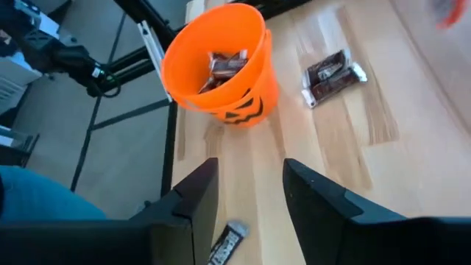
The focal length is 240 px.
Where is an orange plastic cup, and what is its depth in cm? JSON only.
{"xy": [226, 30], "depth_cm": 34.3}
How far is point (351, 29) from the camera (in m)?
0.351
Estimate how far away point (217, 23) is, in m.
0.339
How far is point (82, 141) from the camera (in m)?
2.149
